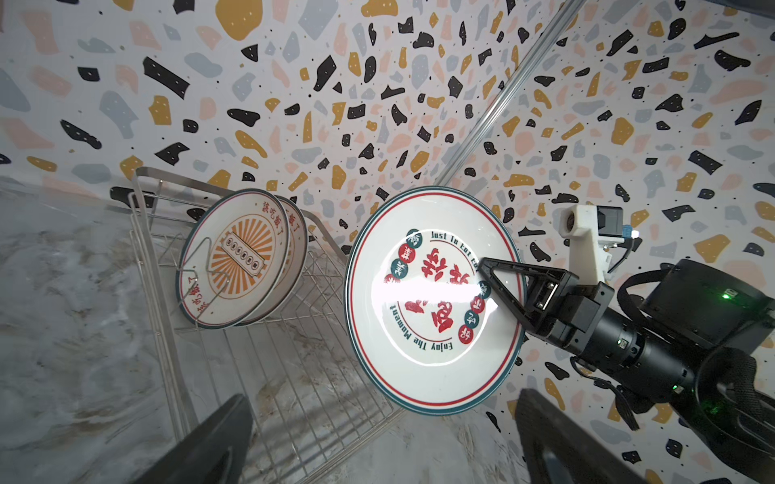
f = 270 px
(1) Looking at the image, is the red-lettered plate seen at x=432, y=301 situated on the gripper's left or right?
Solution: Right.
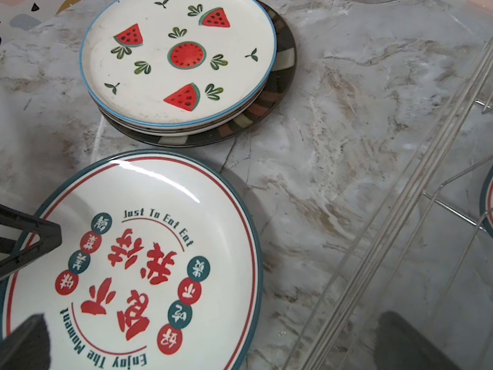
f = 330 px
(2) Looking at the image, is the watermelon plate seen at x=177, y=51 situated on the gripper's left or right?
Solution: Left.
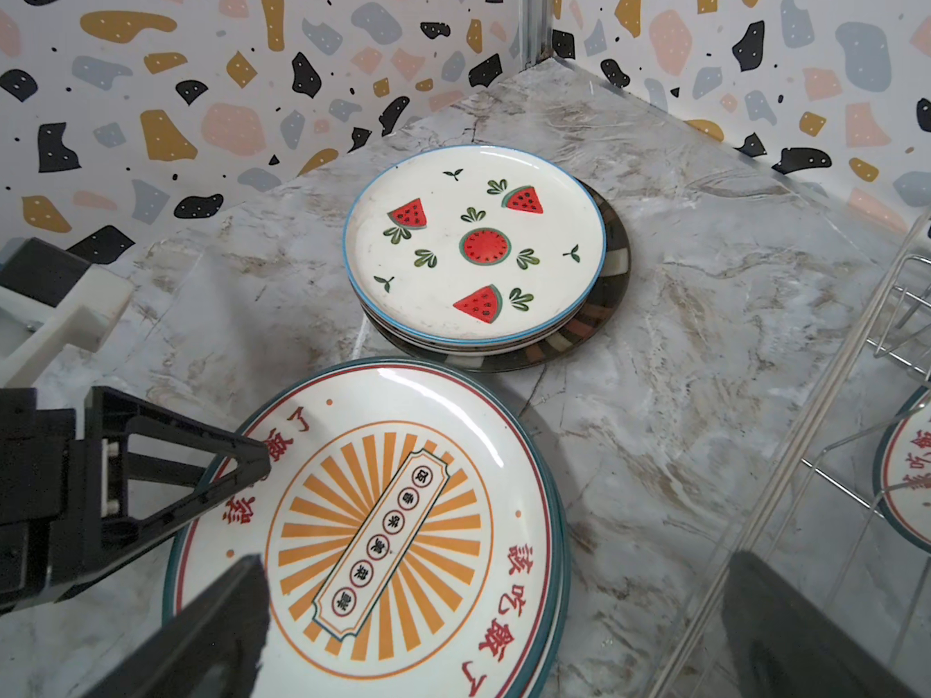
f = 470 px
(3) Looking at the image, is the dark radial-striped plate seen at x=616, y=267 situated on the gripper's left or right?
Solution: Right.
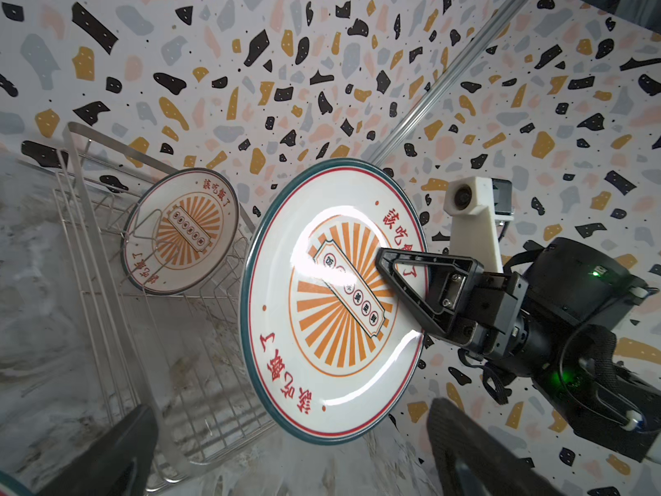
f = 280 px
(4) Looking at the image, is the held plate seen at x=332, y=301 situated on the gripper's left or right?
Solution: Right.
